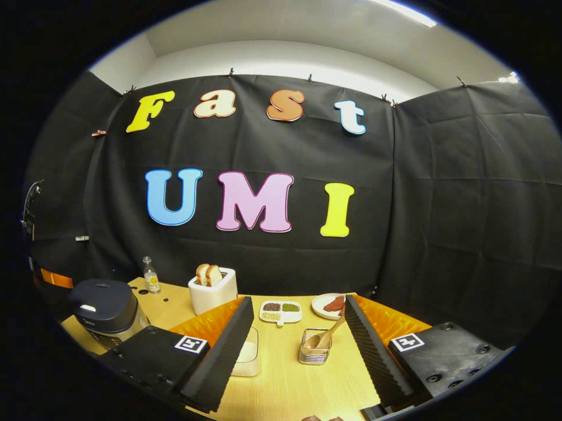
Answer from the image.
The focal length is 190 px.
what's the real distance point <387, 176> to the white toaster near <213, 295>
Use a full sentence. Going straight from point <387, 176> to the white toaster near <213, 295> covers 1153 millimetres.
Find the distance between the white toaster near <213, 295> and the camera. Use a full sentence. The camera sees the white toaster near <213, 295> at a depth of 527 millimetres.
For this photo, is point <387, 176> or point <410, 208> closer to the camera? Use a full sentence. In this photo, of point <387, 176> and point <410, 208>, the one closer to the camera is point <410, 208>.
